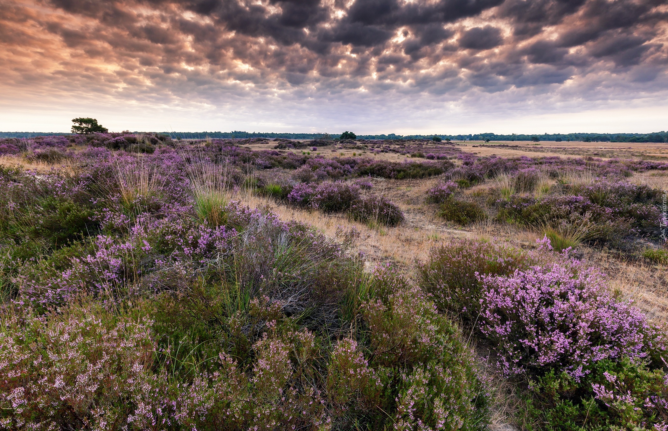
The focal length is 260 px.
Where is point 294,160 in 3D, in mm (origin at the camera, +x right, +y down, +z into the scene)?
(-3095, -4264, 20234)

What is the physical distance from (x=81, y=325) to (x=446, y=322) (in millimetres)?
3375

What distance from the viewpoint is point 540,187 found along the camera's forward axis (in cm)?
1006

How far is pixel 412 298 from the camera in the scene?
2930 mm

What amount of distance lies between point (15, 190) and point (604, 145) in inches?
4255

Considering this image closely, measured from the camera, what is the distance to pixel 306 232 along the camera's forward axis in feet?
15.2

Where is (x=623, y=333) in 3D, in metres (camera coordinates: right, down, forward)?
(2.99, 1.22, 2.67)

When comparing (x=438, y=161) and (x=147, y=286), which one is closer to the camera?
(x=147, y=286)

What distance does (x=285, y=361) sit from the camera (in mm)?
1799

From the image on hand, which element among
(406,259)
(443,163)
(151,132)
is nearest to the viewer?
(406,259)

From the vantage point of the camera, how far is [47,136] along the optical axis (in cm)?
2870

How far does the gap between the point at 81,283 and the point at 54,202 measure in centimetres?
358

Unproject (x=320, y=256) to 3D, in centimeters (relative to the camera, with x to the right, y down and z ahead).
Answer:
(-20, 61, 387)

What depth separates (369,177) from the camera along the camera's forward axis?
646 inches

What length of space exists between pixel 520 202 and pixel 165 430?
10503 millimetres

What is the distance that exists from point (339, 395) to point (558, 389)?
230 cm

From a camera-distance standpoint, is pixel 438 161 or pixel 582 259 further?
pixel 438 161

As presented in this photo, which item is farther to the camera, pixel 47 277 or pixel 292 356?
pixel 47 277

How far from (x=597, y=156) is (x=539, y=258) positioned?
132ft

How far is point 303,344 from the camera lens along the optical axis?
2.18 meters

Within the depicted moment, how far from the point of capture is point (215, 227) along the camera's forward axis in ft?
14.6

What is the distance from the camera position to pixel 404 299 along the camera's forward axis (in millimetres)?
2992

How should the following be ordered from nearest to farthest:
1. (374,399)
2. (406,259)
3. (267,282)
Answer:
(374,399) → (267,282) → (406,259)
